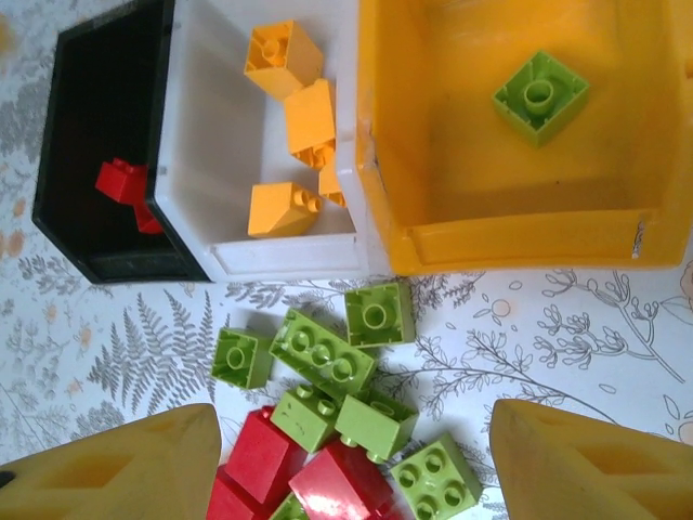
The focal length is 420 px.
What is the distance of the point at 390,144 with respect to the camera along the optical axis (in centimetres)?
18.8

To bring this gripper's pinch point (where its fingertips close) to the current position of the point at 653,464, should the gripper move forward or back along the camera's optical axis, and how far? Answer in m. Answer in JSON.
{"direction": "back", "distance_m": 0.028}

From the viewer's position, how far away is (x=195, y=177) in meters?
0.24

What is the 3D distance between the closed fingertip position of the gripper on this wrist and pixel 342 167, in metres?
0.12

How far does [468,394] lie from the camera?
219 mm

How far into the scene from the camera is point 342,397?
0.24 meters

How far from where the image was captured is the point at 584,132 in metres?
0.21

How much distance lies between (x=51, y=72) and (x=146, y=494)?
543 millimetres

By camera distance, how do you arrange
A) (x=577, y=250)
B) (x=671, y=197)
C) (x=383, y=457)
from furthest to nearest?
(x=383, y=457) → (x=577, y=250) → (x=671, y=197)

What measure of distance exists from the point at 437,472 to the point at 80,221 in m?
0.29

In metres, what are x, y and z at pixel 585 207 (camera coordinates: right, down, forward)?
(0.115, -0.026, 0.205)

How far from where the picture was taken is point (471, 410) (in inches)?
8.56

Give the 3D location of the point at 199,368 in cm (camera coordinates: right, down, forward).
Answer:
(-10.7, 7.8, 30.1)

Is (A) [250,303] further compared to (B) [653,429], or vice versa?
(A) [250,303]

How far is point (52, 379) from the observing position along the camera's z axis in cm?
37.3

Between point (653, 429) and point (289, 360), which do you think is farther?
point (289, 360)

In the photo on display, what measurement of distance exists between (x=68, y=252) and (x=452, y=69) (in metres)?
0.28

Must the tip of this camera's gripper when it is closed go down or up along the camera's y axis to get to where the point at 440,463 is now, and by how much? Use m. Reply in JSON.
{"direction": "down", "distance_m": 0.060}

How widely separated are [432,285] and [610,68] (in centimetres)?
14.1

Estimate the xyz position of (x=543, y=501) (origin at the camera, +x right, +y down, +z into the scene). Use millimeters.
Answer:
(33, 41, 71)

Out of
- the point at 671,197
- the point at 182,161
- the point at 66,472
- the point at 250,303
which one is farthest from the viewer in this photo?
the point at 250,303

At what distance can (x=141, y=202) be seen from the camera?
292mm

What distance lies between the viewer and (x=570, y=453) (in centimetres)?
6.7

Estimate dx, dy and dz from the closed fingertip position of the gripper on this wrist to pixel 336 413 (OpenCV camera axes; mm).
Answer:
(-9, 48, 137)

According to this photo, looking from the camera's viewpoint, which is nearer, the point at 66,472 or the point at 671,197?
the point at 66,472

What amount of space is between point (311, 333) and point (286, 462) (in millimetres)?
72

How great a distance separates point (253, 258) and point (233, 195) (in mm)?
53
